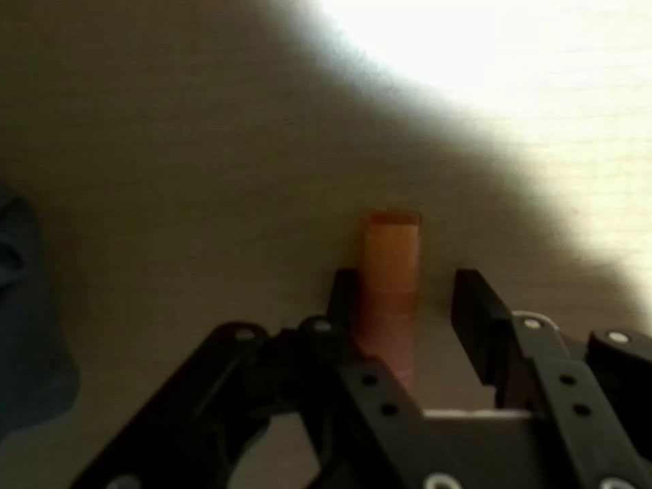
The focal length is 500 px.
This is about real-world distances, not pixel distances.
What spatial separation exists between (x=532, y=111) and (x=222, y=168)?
4.14 inches

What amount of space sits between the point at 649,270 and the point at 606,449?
5.21 inches

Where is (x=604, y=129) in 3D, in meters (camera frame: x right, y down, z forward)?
(0.096, -0.040, 0.174)

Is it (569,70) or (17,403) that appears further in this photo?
(569,70)

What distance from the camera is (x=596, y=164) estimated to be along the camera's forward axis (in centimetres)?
17.5

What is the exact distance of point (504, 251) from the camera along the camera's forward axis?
17.7cm

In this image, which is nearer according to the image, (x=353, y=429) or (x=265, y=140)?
(x=353, y=429)

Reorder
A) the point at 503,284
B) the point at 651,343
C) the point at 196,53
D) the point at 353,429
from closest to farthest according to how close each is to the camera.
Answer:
the point at 353,429, the point at 651,343, the point at 196,53, the point at 503,284

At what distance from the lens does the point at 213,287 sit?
0.167 metres

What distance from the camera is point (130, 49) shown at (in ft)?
0.497

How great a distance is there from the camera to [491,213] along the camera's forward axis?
174 millimetres

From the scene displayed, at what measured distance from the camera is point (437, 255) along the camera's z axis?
6.86 inches

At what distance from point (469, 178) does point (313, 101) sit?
0.193ft

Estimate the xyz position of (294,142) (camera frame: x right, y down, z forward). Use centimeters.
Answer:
(-1.0, -3.3, 16.2)

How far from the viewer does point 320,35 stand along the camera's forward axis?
158 millimetres

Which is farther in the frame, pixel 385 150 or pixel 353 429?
pixel 385 150

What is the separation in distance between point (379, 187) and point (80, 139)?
97 millimetres

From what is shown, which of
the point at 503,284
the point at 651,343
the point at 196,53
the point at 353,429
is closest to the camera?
the point at 353,429

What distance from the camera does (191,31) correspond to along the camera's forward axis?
15.3cm

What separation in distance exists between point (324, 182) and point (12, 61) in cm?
10.2

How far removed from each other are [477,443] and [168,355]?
0.372ft

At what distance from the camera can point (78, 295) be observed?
16.2cm

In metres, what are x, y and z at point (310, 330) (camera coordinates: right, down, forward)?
(-0.004, 0.022, 0.125)
